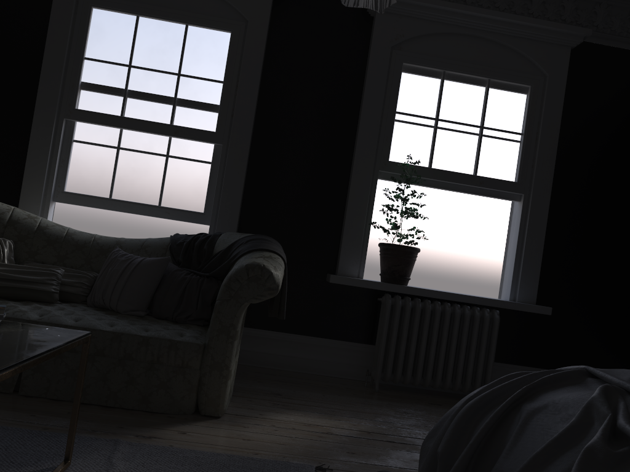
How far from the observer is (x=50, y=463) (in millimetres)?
2257

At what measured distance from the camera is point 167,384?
3189 millimetres

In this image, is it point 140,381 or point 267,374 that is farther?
point 267,374

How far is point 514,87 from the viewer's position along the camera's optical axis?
505cm

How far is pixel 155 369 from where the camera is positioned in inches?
126

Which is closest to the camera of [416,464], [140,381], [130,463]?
[130,463]

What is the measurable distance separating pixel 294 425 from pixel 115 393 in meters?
1.06

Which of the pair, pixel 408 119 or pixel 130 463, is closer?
pixel 130 463

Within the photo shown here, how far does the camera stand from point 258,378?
173 inches

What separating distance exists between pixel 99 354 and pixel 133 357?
0.63 ft

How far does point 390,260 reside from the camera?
15.5 ft

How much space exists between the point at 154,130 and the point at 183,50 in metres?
0.76

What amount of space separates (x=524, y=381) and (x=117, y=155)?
151 inches

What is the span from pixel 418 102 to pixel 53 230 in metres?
3.27

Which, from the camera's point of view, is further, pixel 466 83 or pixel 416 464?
pixel 466 83

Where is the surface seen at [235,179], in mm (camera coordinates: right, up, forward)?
(-691, 593, 4769)

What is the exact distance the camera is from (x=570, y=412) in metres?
2.04

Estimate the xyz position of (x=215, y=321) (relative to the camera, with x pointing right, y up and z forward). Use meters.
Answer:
(-0.59, -0.44, 3.23)

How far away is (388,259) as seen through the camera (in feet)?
15.5

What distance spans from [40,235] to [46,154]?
0.91 meters

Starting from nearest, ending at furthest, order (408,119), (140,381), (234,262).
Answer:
(140,381), (234,262), (408,119)

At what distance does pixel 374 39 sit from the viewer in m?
4.89

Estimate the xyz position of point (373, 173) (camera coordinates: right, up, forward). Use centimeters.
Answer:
(53, 67, 491)
